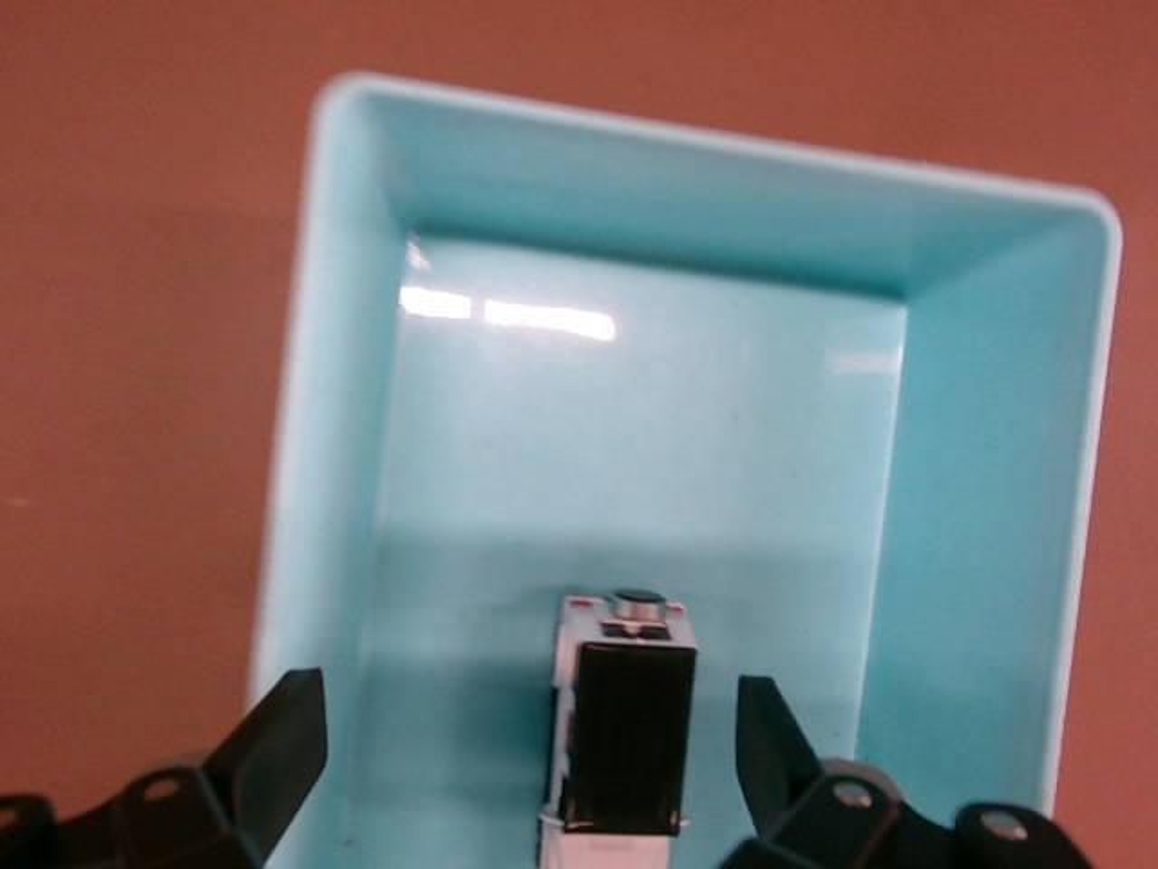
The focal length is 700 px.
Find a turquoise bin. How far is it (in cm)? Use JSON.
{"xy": [773, 384], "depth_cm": 30.5}
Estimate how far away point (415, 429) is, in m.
0.290
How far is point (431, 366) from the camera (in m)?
0.290
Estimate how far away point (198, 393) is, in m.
0.282
